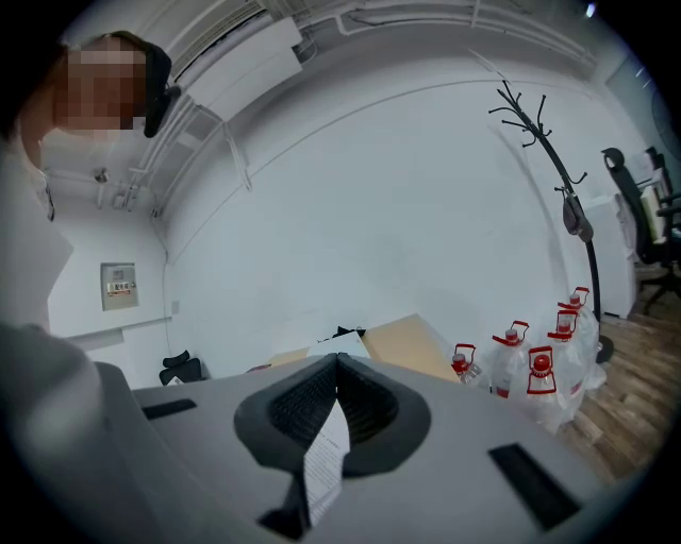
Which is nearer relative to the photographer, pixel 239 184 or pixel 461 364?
pixel 461 364

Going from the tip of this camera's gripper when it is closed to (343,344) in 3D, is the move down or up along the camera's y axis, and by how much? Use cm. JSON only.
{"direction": "down", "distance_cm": 22.7}

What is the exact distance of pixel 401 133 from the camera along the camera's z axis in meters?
0.752

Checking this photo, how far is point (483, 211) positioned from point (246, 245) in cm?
150.8

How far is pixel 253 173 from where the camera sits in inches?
41.17

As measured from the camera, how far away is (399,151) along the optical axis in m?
0.765

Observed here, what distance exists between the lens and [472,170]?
2.132 feet

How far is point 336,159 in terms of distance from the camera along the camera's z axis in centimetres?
87.0

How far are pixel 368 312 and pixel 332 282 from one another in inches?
10.36

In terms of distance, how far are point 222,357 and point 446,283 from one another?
1856 mm

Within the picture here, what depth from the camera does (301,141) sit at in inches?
36.71

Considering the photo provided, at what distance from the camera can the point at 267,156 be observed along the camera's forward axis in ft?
3.321

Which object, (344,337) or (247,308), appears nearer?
(344,337)

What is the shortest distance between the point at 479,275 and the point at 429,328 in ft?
1.255

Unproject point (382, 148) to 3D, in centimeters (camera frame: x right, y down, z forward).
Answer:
(25.7, -74.8, 79.1)

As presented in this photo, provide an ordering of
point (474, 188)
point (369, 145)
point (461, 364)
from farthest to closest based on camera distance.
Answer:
point (369, 145)
point (474, 188)
point (461, 364)

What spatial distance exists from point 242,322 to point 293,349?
47.8cm

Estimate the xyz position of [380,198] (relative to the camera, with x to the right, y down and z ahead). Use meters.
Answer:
(0.224, -0.414, 0.810)

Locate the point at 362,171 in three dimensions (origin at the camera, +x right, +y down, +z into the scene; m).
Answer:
(0.134, -0.595, 0.832)

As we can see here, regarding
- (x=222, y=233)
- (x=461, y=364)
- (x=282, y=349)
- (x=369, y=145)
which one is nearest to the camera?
(x=461, y=364)

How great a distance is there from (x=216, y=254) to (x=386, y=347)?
1436 mm

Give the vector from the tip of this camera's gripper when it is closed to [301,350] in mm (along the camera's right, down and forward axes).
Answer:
(-229, 426, 837)

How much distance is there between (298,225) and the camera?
949 mm

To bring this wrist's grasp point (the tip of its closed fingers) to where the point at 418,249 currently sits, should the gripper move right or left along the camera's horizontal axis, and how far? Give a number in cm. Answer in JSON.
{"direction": "right", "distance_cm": 41.3}

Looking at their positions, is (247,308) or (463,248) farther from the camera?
(247,308)

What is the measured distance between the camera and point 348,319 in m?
0.884

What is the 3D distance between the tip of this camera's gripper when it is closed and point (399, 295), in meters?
0.768
